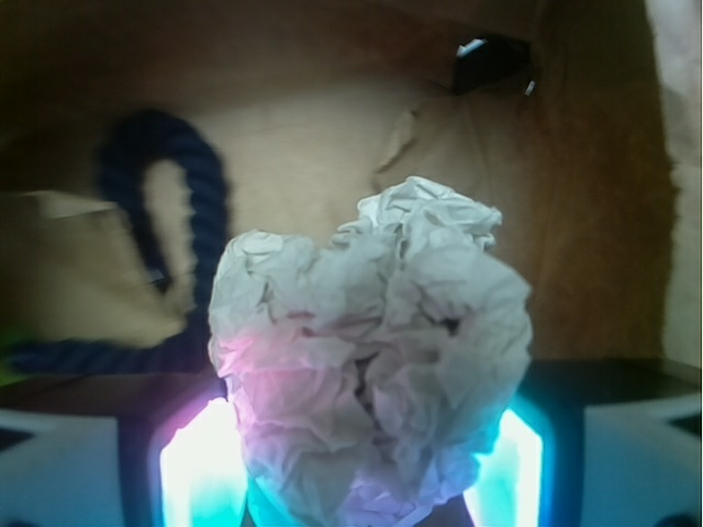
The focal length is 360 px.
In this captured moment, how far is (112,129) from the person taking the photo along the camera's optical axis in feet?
0.500

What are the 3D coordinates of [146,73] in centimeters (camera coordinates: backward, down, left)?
(-14.7, -8.3, 8.0)

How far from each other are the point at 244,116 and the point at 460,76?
3.92 inches

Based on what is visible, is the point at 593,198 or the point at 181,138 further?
the point at 181,138

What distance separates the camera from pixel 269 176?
169 mm

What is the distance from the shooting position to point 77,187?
0.520 feet

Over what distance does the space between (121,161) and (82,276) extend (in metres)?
0.054

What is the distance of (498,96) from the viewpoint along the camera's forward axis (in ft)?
0.507

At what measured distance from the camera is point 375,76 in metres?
0.163

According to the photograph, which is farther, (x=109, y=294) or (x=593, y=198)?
(x=109, y=294)

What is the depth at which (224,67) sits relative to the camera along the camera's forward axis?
0.500ft

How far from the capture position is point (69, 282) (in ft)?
0.513

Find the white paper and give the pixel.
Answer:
[368,363]

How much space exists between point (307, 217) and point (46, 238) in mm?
116

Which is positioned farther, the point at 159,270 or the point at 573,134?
the point at 159,270

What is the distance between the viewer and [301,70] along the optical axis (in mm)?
158

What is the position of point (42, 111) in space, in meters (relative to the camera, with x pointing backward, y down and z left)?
(-0.147, -0.069, 0.128)

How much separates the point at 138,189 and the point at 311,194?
77 millimetres
